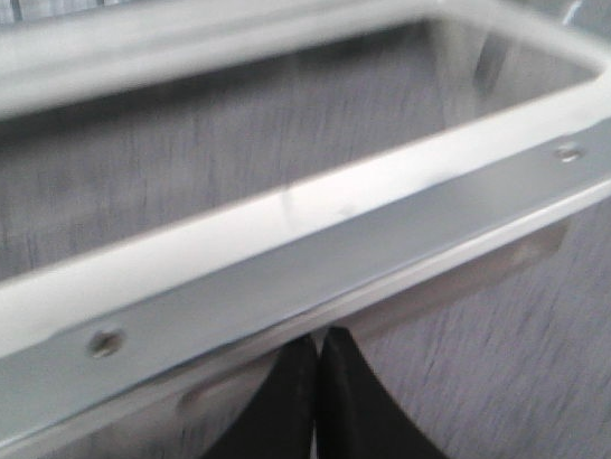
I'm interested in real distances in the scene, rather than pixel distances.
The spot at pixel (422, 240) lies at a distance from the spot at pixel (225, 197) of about one hundred eighteen millimetres.
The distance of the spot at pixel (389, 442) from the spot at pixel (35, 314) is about seventy-four millimetres.
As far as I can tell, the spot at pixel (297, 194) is one hundred thirty-six millimetres from the camera.
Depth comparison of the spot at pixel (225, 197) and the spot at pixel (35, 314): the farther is the spot at pixel (225, 197).
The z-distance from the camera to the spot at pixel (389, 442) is seventy-three millimetres.
